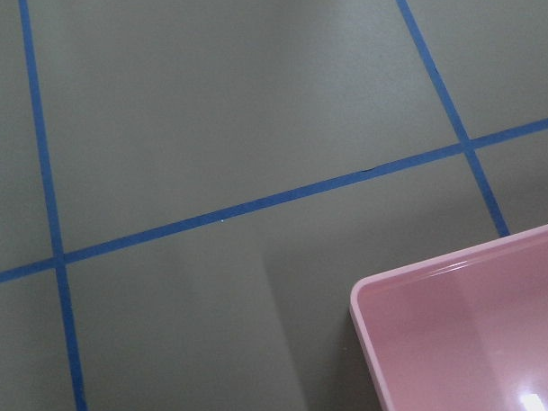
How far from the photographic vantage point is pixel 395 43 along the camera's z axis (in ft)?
1.42

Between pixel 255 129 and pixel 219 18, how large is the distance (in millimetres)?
137

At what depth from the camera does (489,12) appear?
0.43 m

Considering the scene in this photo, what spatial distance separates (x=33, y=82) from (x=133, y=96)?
11.3cm

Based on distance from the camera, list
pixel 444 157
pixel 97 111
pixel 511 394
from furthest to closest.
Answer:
pixel 97 111
pixel 444 157
pixel 511 394

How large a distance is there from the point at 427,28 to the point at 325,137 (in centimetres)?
16.2

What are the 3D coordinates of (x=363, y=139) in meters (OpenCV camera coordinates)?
(0.088, -0.064, 0.410)

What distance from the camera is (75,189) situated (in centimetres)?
41.4

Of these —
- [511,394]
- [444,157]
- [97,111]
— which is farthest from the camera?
[97,111]

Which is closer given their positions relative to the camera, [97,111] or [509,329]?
[509,329]

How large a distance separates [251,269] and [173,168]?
0.13m

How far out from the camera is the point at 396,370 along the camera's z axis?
1.167ft

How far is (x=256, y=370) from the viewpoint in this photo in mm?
366

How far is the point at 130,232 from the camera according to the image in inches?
15.79

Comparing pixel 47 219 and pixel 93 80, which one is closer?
pixel 47 219

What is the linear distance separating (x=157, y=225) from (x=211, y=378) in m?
0.15

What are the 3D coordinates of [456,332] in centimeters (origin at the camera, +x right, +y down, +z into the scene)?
(15.7, 10.9, 36.0)

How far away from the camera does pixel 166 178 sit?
1.351ft

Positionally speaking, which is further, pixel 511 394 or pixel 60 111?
pixel 60 111

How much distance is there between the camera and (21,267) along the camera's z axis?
0.40 metres

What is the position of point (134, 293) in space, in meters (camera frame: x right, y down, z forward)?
(-0.129, 0.082, 0.388)

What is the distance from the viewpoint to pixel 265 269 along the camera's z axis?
38.6 cm

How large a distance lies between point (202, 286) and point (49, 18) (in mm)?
348
